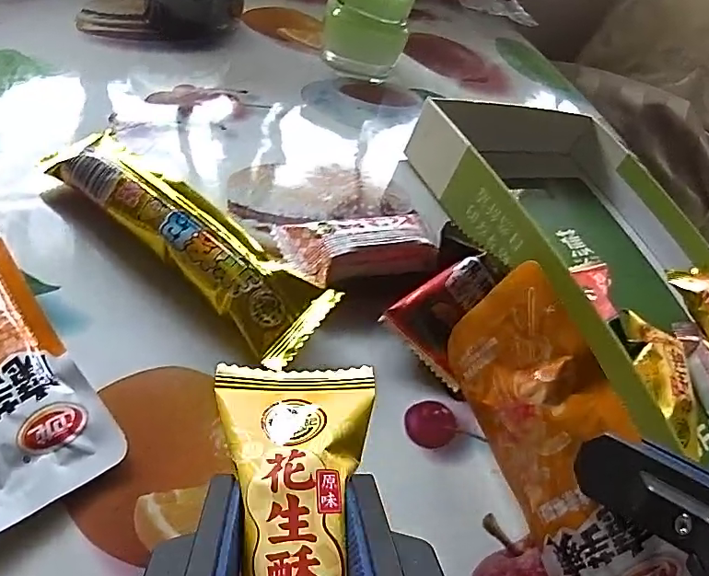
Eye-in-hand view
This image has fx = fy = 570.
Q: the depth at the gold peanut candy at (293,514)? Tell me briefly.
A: Maybe 105 millimeters.
